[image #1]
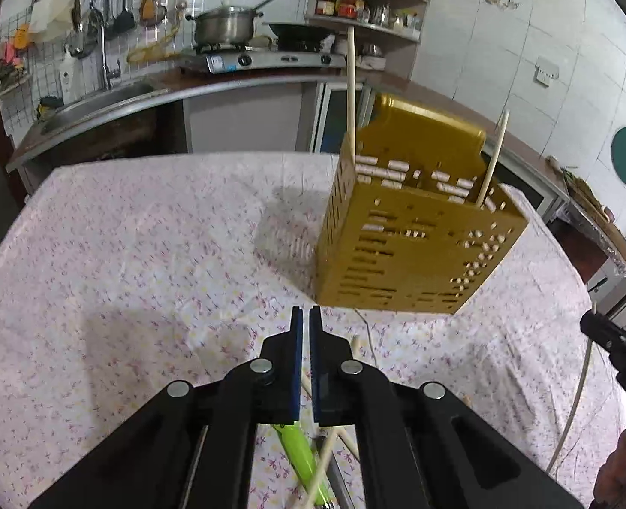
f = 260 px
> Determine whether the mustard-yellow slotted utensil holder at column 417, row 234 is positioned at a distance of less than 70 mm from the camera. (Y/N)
N
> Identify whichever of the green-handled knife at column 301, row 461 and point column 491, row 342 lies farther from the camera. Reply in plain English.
Point column 491, row 342 is the farther one.
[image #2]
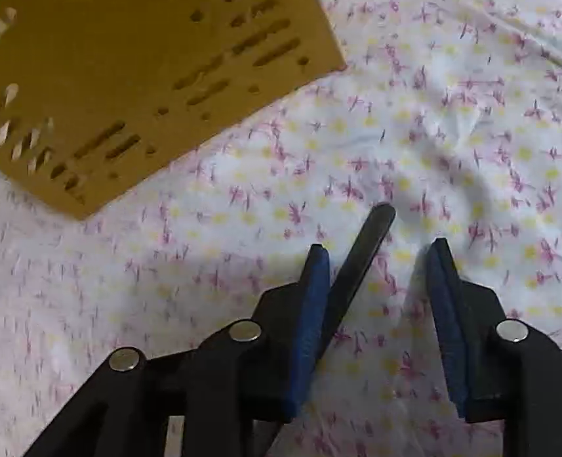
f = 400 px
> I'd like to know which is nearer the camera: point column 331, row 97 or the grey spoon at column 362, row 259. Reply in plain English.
Looks like the grey spoon at column 362, row 259.
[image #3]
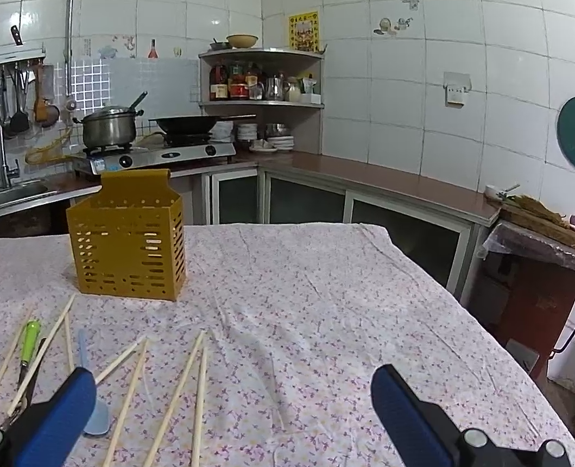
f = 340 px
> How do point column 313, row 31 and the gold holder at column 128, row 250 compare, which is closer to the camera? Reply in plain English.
It looks like the gold holder at column 128, row 250 is nearer.
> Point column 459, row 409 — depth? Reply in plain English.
Roughly 270 mm.
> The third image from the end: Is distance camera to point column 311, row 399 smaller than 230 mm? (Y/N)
Y
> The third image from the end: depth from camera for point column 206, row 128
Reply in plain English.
About 814 mm.
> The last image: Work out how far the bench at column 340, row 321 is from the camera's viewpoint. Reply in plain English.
410 mm, roughly.
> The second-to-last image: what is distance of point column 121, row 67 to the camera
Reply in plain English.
126 mm, roughly.
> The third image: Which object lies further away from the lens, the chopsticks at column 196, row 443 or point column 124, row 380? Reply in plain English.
The more distant is point column 124, row 380.
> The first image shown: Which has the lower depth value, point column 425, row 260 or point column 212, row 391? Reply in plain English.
Point column 212, row 391 sits closer.
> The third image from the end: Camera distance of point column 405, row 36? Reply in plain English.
Somewhere near 1143 mm.
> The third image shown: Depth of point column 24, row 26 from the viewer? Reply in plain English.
1020 mm or so.
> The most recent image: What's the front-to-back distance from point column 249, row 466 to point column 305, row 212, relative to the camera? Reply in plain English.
Close to 1359 mm.
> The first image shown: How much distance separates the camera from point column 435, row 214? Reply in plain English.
The camera is 156 mm from point column 435, row 214.
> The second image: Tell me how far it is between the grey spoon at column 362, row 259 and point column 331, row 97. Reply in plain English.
Around 65 mm.
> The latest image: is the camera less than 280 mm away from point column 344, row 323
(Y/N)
N
